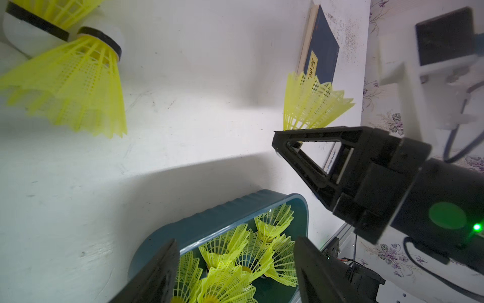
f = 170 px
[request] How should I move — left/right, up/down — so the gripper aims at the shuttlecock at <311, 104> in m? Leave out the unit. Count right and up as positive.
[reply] [0.07, 0.05]
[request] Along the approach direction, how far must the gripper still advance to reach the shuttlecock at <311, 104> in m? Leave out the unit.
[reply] 0.11
